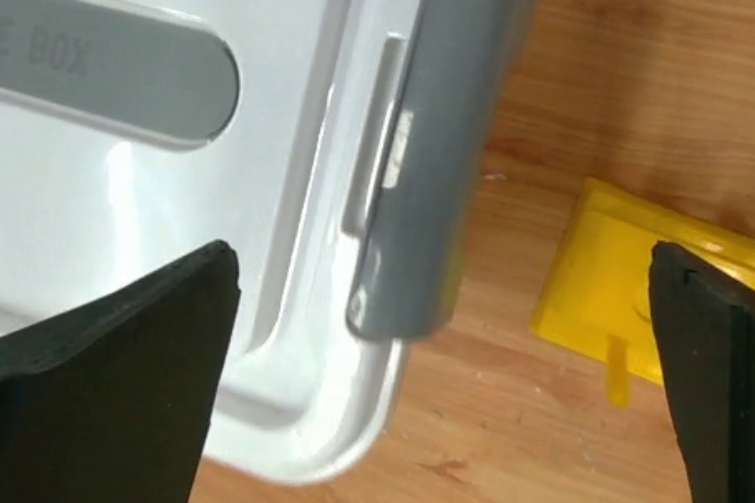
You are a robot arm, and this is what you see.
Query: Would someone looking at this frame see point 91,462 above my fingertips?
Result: no
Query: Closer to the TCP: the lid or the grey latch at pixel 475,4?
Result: grey latch
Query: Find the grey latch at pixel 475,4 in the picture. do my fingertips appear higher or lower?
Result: lower
